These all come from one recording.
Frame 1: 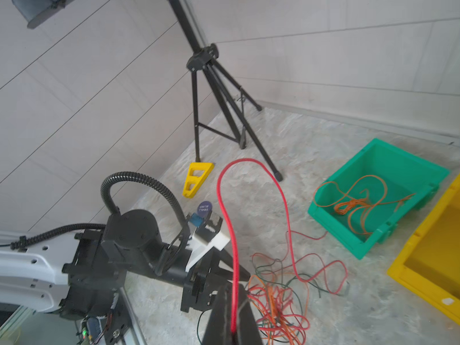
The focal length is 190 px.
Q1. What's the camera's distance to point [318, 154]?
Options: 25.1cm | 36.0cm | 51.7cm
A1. 51.7cm

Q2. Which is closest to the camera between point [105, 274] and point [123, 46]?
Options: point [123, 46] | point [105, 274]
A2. point [105, 274]

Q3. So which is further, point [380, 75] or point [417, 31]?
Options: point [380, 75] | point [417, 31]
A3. point [380, 75]

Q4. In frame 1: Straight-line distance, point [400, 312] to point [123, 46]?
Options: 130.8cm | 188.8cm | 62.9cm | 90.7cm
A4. 90.7cm

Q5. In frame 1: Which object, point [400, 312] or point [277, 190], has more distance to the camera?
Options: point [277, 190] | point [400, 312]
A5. point [277, 190]

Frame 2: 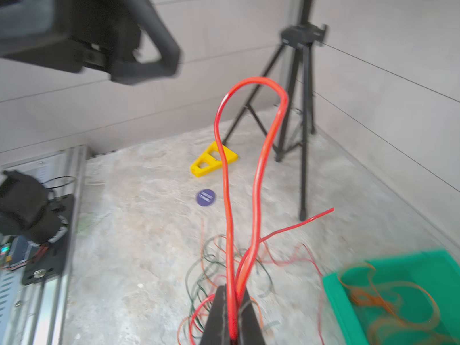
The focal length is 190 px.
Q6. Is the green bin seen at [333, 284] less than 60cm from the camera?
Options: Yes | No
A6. Yes

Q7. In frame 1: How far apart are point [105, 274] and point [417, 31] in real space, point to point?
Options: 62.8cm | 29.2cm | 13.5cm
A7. 62.8cm

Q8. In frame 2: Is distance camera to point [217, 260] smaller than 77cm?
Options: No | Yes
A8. Yes

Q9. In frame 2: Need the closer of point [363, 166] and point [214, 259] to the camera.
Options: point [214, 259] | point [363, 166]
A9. point [214, 259]

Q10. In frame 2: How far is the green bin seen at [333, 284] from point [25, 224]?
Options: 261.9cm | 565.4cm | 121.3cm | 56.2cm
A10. 56.2cm

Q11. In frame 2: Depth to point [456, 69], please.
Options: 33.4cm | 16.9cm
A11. 33.4cm

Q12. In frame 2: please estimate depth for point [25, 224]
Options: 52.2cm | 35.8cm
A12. 35.8cm

